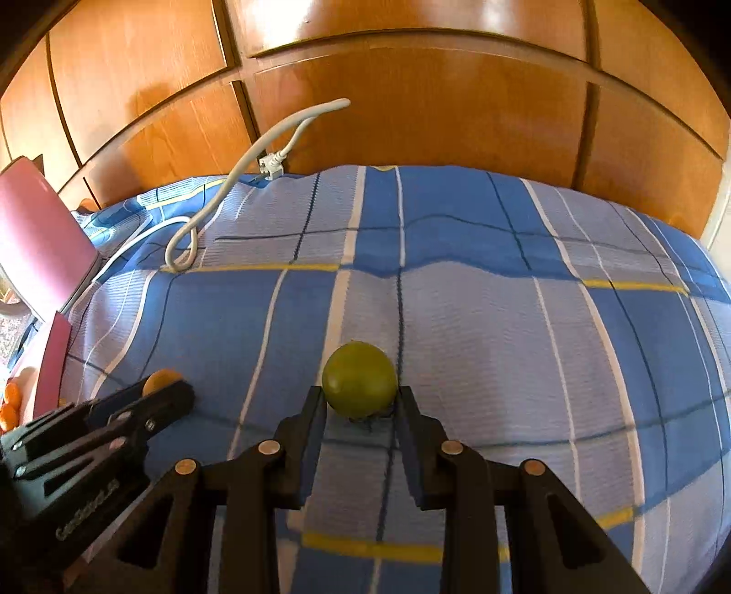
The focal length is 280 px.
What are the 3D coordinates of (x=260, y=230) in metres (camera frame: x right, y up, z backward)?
(-0.086, 0.077, -0.226)

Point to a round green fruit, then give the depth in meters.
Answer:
(358, 386), 0.107 meters

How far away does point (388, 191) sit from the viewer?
23.6cm

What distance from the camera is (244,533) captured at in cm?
4.5

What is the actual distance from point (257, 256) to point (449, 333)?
0.153 metres

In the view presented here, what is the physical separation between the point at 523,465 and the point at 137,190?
533 millimetres

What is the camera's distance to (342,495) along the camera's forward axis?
0.103 metres

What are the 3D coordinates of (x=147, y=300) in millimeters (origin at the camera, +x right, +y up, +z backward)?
(-179, 16, -188)

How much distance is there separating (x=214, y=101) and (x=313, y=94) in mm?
123

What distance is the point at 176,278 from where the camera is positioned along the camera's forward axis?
18.9cm

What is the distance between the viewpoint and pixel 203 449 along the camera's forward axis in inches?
4.70

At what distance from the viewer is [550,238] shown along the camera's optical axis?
0.181 m

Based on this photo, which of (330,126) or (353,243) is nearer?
(353,243)

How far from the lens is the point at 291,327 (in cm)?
15.8

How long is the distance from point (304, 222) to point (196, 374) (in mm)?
149

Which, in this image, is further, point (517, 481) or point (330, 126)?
point (330, 126)

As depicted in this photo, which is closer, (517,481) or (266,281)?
(517,481)

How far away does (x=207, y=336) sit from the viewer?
16.2 centimetres
